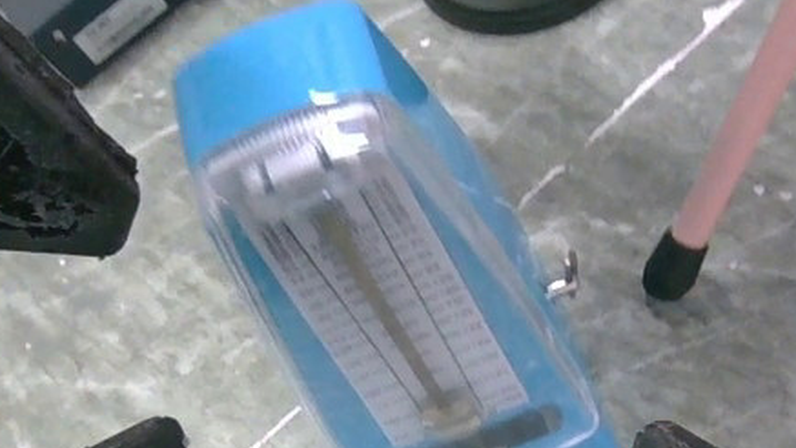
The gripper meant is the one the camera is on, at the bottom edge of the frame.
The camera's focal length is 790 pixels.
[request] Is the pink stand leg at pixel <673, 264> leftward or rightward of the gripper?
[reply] Easy: right.
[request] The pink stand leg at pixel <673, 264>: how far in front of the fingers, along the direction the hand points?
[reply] Something like 0.131 m.
